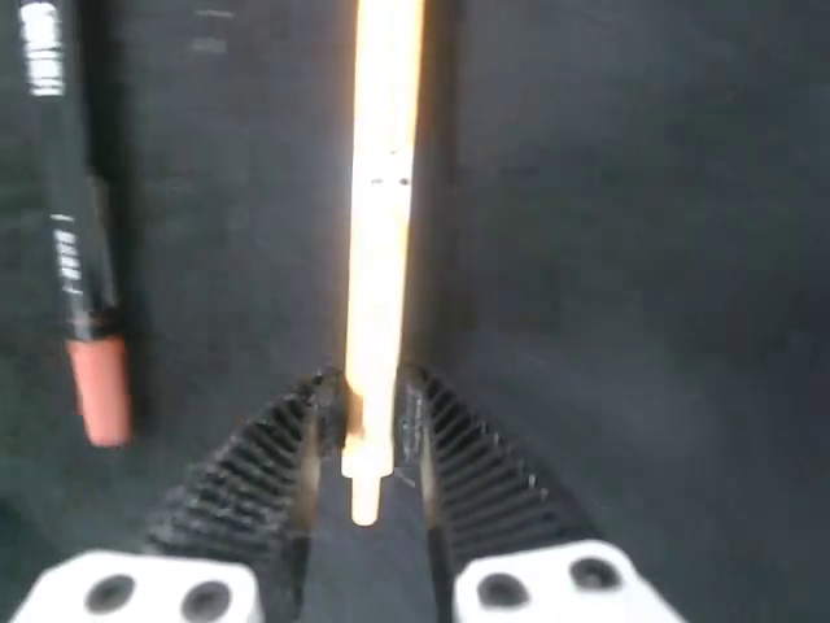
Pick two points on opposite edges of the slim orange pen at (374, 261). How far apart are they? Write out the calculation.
Real span: about 1.1 cm
Edge pixels: (350, 260), (406, 263)
Span in the image = sqrt((406 - 350)^2 + (263 - 260)^2) = 56 px
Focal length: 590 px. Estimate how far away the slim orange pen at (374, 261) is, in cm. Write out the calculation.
Distance = focal length * real span / span in the image = 590 * 1.1 / 56 = 11.6 cm
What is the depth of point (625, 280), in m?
0.133
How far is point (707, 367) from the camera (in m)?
0.139
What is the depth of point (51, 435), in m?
0.148
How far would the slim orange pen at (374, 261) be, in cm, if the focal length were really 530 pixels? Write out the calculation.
Distance = focal length * real span / span in the image = 530 * 1.1 / 56 = 10.4 cm
